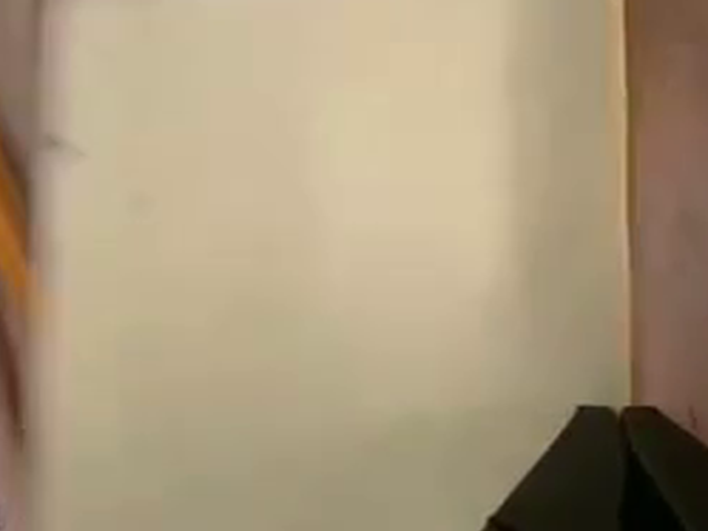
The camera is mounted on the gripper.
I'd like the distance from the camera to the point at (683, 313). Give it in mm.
Around 112 mm.
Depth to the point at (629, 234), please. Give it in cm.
Around 11.6 cm.
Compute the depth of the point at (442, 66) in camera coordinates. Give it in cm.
Around 12.7 cm.
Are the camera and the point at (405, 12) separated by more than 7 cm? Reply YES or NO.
YES.
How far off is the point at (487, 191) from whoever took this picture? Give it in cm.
Around 12.3 cm.
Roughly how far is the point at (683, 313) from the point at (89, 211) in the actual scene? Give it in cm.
Around 8.5 cm.
